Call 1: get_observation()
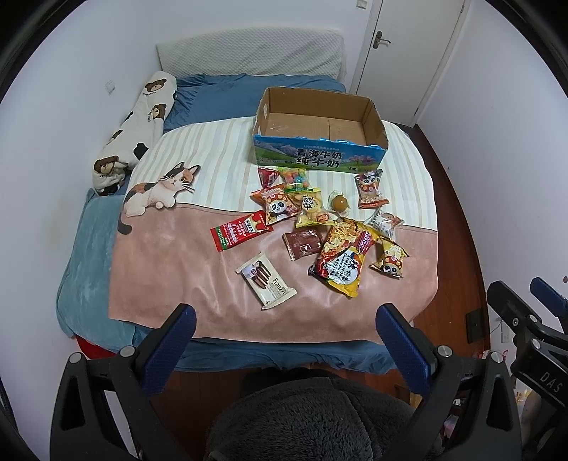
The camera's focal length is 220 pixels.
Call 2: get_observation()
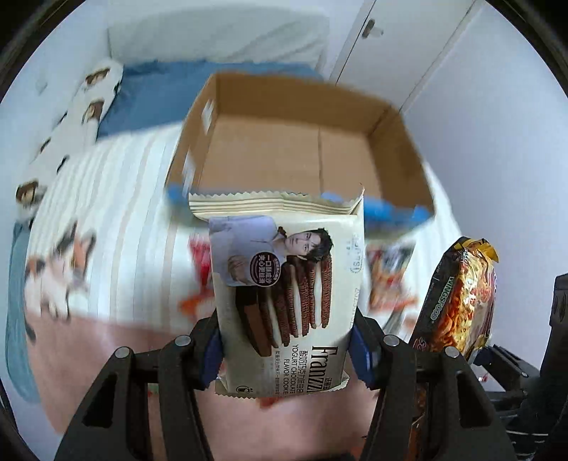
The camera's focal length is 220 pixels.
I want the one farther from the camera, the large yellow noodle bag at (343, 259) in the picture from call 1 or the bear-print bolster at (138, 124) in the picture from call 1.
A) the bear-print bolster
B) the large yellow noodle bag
A
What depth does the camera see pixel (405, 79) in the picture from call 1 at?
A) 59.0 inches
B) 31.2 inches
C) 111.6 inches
A
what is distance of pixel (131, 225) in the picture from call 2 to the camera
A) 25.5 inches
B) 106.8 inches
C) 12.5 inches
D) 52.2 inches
C
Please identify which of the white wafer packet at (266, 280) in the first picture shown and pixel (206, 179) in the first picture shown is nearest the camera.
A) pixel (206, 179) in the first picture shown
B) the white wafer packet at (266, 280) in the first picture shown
B
